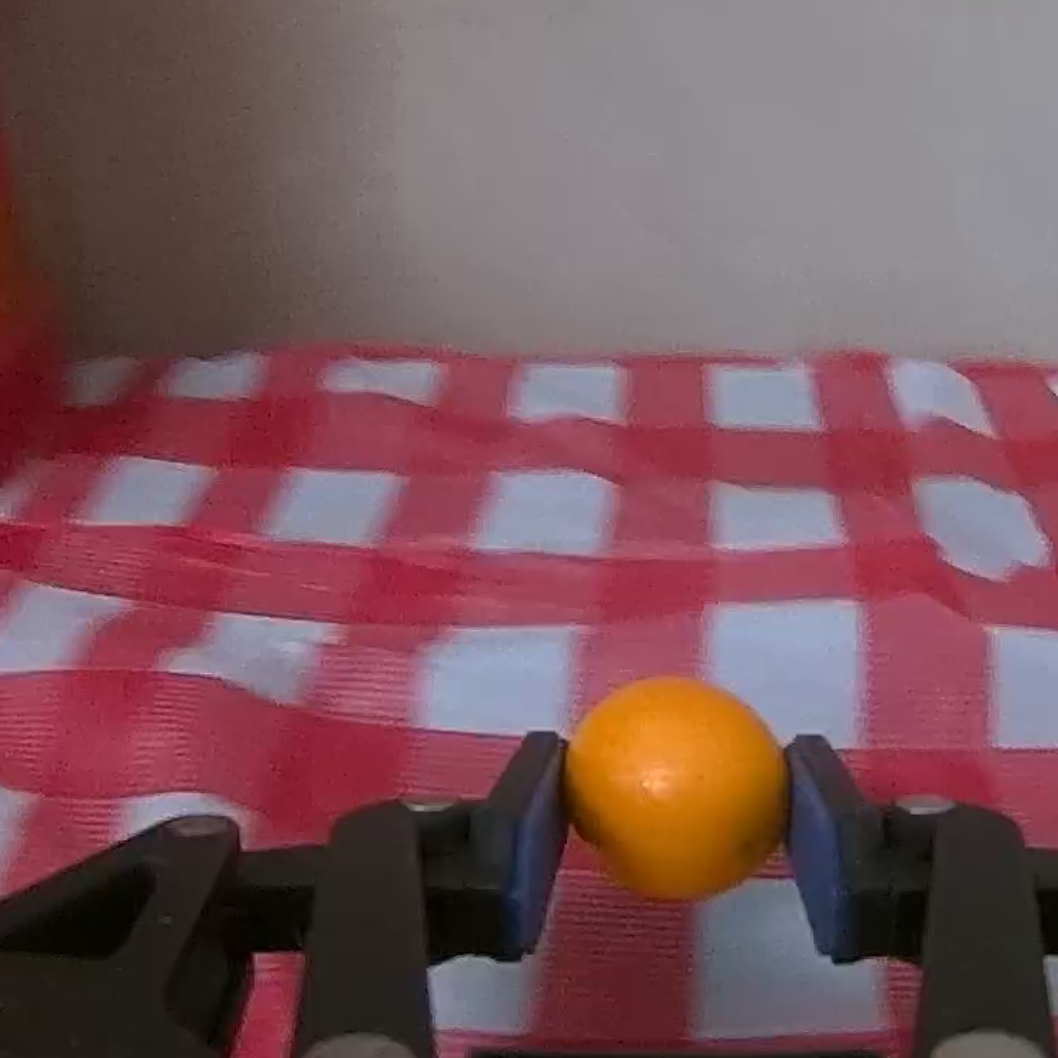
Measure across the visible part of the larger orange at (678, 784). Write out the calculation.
Physical span ~ 2.5 cm
Edge pixels: (598, 850), (759, 719)
Span in pixels = sqrt((759 - 598)**2 + (850 - 719)**2) = 208 px
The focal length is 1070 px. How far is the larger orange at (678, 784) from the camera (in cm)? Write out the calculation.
Distance from the camera = focal length * physical span / span in pixels = 1070 * 2.5 / 208 = 12.9 cm
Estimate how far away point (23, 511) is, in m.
0.25
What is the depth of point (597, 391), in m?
0.31
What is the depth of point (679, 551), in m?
0.25
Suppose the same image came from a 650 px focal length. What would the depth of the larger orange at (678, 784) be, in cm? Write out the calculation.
Distance from the camera = focal length * physical span / span in pixels = 650 * 2.5 / 208 = 7.8 cm
